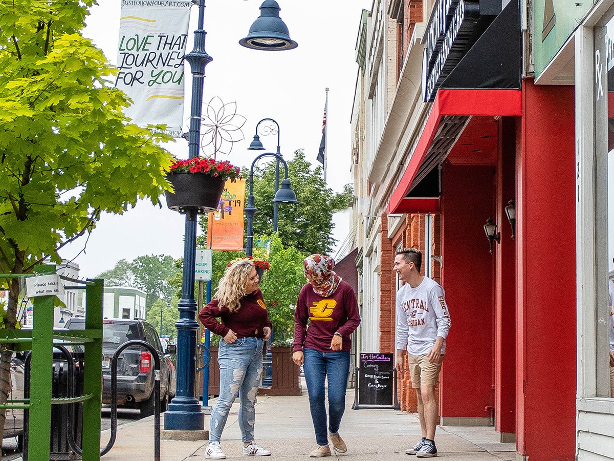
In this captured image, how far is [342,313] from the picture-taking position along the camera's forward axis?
8.49 meters

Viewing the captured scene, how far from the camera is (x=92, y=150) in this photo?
5559mm

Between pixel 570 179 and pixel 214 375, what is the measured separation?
55.5ft

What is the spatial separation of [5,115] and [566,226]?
442 centimetres

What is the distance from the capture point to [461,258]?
37.7 ft

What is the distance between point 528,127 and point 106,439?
246 inches

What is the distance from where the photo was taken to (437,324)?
8.44 m

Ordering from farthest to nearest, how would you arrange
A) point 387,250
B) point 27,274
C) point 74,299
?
1. point 74,299
2. point 387,250
3. point 27,274

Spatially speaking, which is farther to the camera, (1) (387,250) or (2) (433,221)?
(1) (387,250)

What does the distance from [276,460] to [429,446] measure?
1.39 m

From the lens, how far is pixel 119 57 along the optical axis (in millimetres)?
10622

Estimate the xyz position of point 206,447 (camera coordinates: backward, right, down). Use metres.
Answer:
(-8.82, -0.97, 2.09)

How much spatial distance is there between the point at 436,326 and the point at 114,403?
300 centimetres

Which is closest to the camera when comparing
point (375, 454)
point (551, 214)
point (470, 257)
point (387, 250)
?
point (551, 214)

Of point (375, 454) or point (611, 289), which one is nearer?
point (611, 289)

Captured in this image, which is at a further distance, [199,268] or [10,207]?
[199,268]

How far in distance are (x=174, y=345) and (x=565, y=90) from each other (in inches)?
441

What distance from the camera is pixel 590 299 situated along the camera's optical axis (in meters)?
5.94

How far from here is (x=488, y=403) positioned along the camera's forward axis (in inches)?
450

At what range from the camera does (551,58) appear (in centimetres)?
689

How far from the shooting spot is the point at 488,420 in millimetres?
11524

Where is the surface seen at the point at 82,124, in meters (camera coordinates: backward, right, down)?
(-5.41, -1.33, -0.63)

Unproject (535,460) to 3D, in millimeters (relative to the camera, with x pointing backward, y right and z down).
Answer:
(-7076, 1793, 1797)
